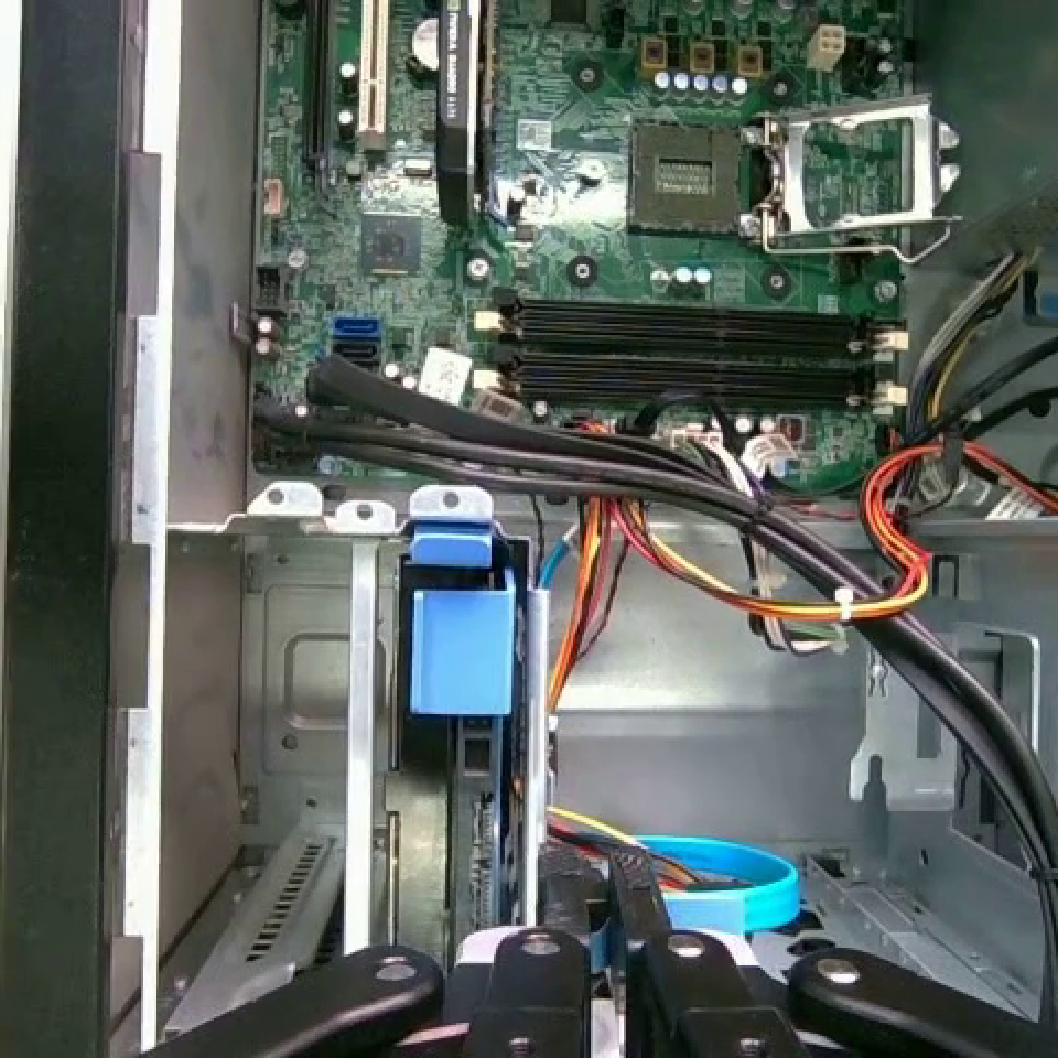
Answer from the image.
(1) What width must the gripper clear to close on the chip at x=684, y=175? Answer in inches. Reply in plain English.
Solution: Width-wise, the chip at x=684, y=175 comes in at 1.6 in.
(2) Distance between the motherboard at x=512, y=188 and the chip at x=684, y=175 please
Answer in inches. Reply in plain English.
Solution: As the crow flies, the motherboard at x=512, y=188 to the chip at x=684, y=175 is 2.6 in.
(3) Compute the depth of the motherboard in camera coordinates. Answer in inches. Reply in plain English.
Solution: The motherboard is at a depth of 12.8 in.
